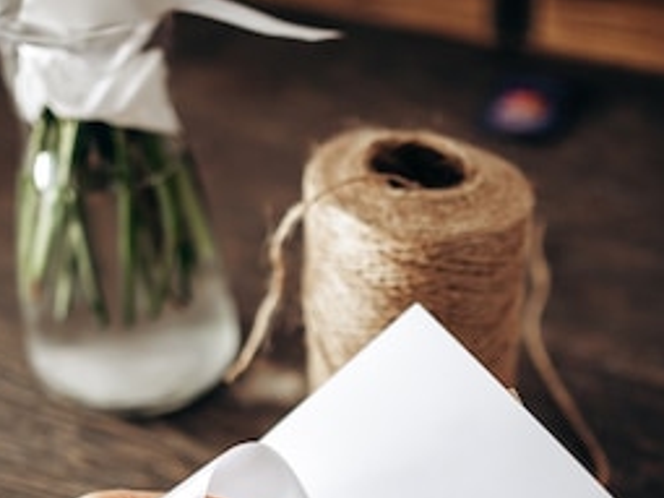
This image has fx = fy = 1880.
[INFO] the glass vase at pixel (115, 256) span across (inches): 2.9
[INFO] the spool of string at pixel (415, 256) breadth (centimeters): 9.3
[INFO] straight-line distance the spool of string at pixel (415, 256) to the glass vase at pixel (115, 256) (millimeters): 126
